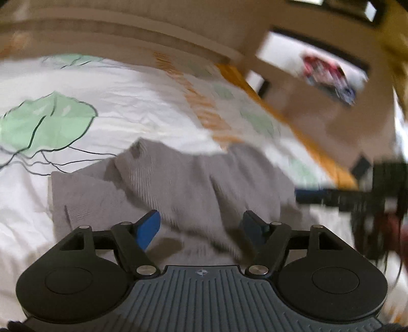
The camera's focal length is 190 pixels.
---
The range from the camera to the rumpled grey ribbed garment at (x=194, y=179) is 9.8 inches.
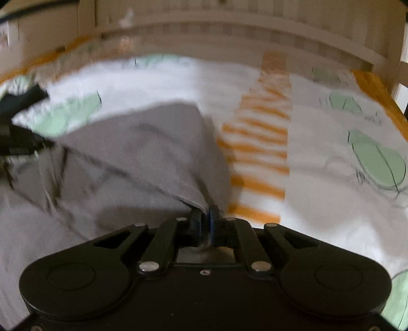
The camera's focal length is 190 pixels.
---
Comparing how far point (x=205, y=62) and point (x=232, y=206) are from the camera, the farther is point (x=205, y=62).
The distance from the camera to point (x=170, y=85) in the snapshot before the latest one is 23.3 inches.
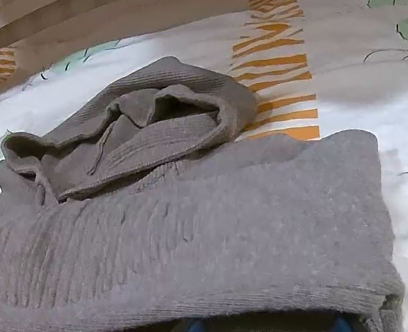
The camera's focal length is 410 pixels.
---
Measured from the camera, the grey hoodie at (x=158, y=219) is 7.4 inches away.
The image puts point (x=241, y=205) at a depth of 6.9 inches.
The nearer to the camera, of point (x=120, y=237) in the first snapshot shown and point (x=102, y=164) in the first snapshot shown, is point (x=120, y=237) in the first snapshot shown.
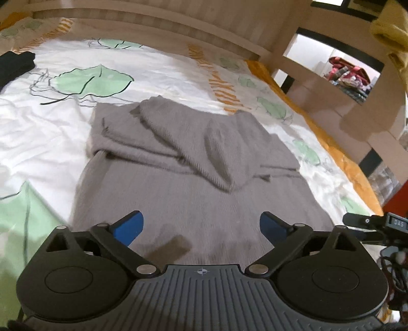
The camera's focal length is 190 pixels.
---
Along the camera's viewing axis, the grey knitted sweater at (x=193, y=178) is 10.4 inches out.
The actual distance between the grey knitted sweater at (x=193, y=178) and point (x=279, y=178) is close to 7.3 inches.
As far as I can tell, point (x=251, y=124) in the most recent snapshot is 16.0 inches from the camera.
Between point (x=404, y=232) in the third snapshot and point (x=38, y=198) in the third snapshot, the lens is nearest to point (x=404, y=232) in the third snapshot.
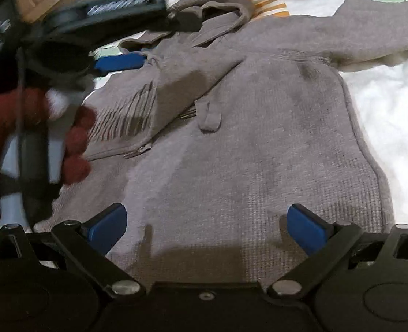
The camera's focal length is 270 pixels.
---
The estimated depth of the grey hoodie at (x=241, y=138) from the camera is 9.1 inches.
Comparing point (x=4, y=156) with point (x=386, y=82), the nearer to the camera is point (x=4, y=156).
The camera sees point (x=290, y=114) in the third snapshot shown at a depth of 12.6 inches.
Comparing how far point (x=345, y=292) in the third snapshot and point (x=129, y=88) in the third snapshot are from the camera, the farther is point (x=129, y=88) in the third snapshot.
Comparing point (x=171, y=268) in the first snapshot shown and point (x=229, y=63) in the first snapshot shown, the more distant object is point (x=229, y=63) in the first snapshot shown.
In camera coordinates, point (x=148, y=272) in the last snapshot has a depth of 7.7 inches.
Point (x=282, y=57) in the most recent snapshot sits 10.3 inches from the camera.
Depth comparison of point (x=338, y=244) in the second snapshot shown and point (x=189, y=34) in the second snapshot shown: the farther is point (x=189, y=34) in the second snapshot shown.
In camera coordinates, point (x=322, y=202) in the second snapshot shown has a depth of 6.6 inches.
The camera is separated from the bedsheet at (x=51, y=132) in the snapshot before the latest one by 8.7 inches.
